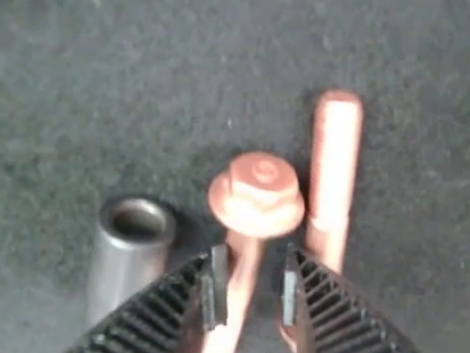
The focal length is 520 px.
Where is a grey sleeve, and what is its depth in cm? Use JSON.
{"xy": [130, 253], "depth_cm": 12.2}
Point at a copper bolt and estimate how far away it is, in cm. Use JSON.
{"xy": [255, 197], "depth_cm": 11.6}
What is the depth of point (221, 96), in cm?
11.1
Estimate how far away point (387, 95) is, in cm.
11.2
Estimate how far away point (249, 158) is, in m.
0.118
